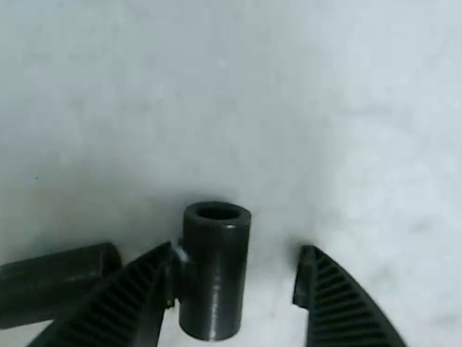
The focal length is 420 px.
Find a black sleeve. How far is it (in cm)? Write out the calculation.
Location: (214, 270)
Endpoints: (204, 339), (218, 201)
Size in pixels = sqrt((218 - 204)^2 + (339 - 201)^2) = 139 px
Physical size: about 4.2 cm
Depth = focal length * physical size / size in pixels = 420 * 4.2 / 139 = 12.7 cm
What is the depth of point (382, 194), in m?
0.13
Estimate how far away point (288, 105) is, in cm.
11.9
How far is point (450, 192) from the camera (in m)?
0.12
